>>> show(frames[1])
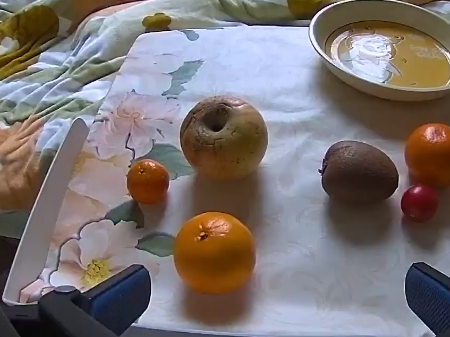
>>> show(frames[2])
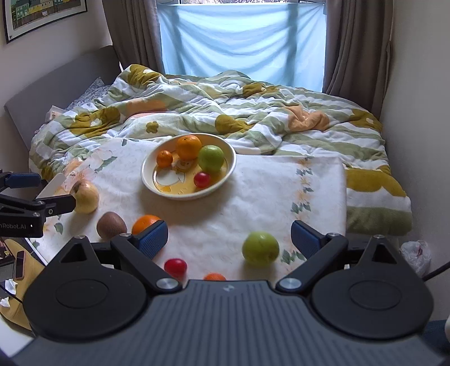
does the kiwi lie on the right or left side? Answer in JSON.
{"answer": "left"}
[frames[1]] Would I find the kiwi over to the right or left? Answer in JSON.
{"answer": "right"}
